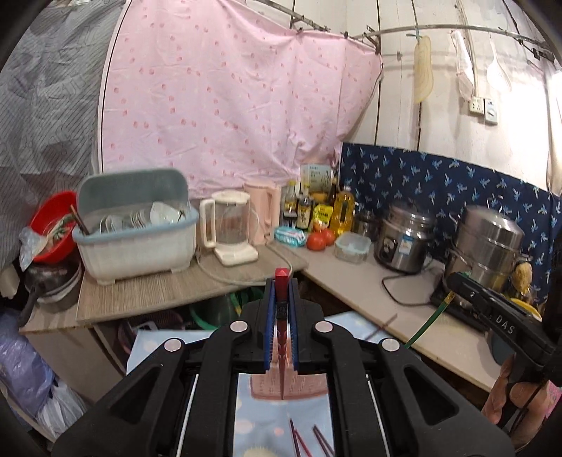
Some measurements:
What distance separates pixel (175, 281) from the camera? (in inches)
23.4
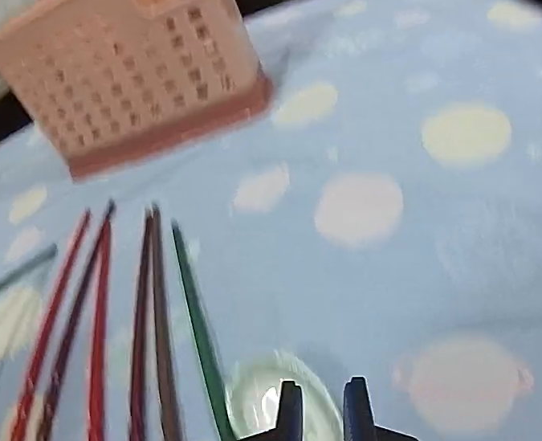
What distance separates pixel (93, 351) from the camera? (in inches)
10.0
